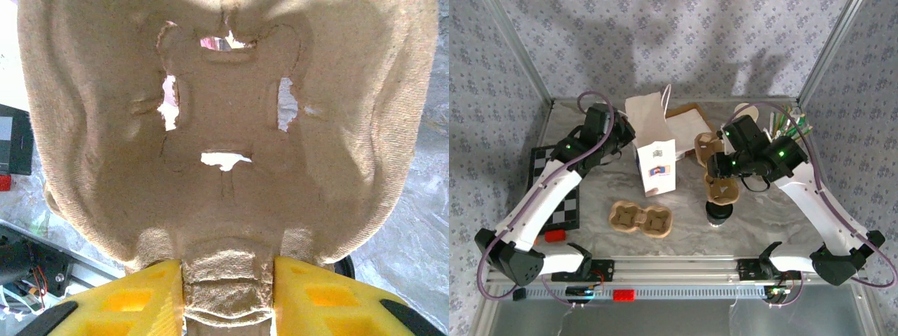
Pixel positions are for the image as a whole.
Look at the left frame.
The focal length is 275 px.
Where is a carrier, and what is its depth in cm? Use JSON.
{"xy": [224, 133], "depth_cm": 10.6}
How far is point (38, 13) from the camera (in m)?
0.07
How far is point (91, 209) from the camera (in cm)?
8.3
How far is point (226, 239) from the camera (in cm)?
8.6
